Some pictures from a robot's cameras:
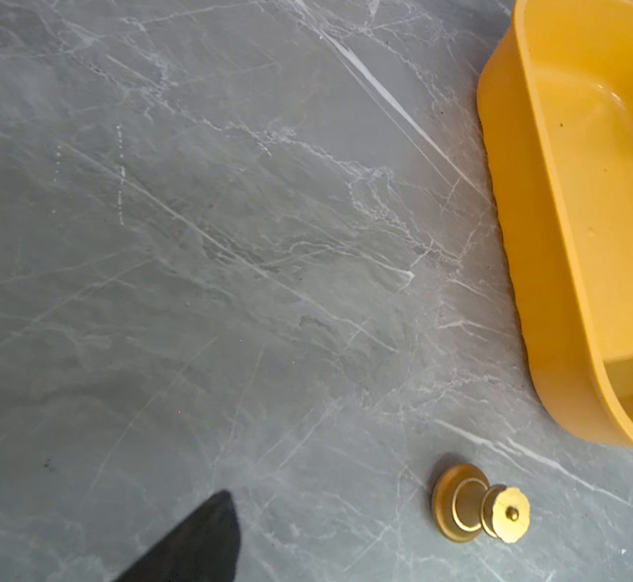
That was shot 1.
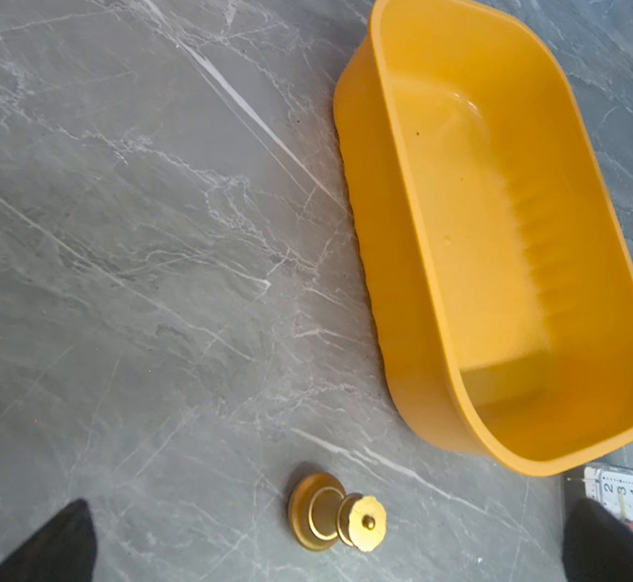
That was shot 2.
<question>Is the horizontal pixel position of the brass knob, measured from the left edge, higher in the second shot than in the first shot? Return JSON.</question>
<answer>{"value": "no"}</answer>
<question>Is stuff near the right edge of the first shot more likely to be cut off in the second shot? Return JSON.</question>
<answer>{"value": "no"}</answer>
